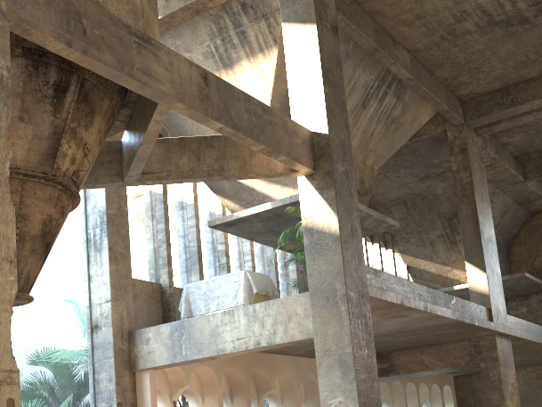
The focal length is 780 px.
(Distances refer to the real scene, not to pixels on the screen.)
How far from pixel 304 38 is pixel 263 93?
2.17 meters

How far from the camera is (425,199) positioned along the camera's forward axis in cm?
2349

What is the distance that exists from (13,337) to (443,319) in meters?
45.1

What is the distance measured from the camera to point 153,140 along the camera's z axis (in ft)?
33.3

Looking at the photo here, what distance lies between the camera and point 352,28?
14.2m

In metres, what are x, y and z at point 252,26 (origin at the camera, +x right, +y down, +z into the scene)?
(-0.32, -3.02, 14.05)

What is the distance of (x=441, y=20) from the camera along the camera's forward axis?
15337mm

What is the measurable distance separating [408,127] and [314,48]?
21.1ft

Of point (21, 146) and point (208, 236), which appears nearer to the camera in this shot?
point (21, 146)

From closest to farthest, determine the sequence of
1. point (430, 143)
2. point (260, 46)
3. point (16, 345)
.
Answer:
point (260, 46)
point (430, 143)
point (16, 345)

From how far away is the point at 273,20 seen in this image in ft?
45.5

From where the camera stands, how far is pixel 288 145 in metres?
11.3

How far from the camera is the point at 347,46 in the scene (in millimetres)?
15338

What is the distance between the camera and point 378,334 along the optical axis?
51.0ft

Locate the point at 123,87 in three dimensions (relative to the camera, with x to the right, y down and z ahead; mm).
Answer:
(-1818, -1403, 9893)

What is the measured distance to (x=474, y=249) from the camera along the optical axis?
17740mm

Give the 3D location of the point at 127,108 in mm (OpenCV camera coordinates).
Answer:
(-1913, -1251, 10696)

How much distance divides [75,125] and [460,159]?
1147cm

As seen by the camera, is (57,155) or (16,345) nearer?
(57,155)

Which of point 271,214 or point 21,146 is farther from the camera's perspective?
point 271,214

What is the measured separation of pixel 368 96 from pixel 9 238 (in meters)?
12.0

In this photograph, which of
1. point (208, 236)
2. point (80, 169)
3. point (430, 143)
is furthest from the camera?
point (208, 236)

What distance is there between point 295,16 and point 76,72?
186 inches
